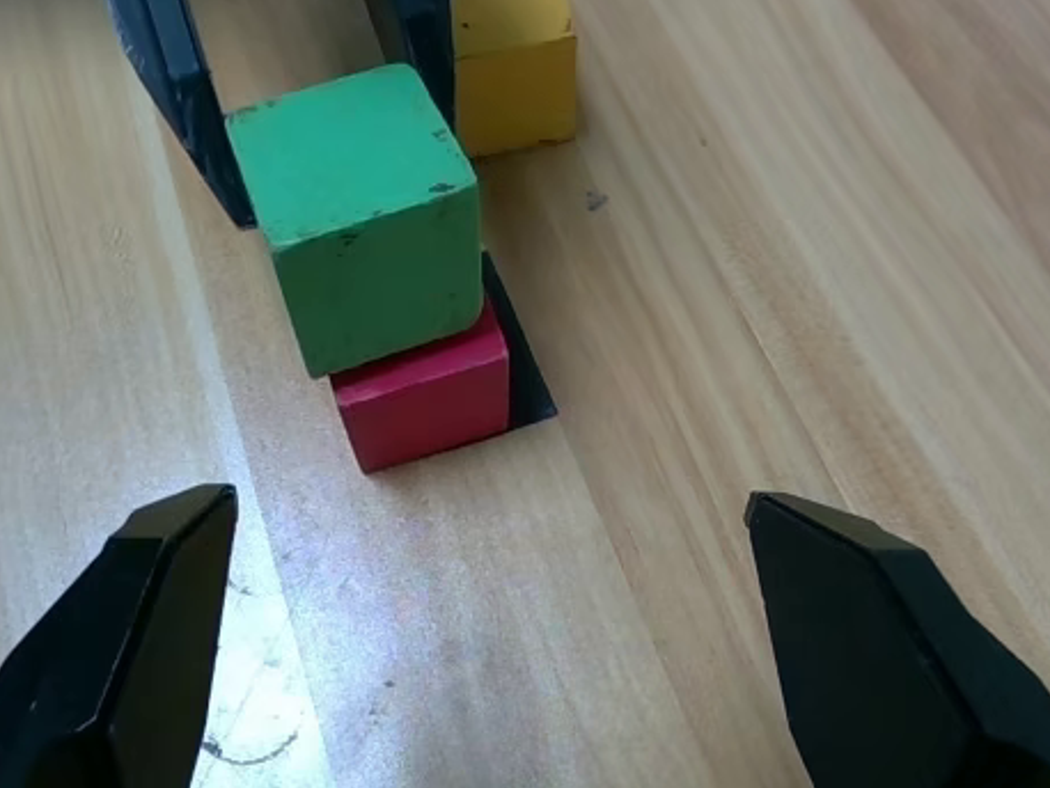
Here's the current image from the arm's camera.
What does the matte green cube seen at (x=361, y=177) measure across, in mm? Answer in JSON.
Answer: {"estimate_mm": 39}
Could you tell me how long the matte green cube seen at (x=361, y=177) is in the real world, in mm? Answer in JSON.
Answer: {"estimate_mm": 55}
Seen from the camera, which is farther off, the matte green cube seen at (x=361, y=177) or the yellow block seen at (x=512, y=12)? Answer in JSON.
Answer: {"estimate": "yellow block"}
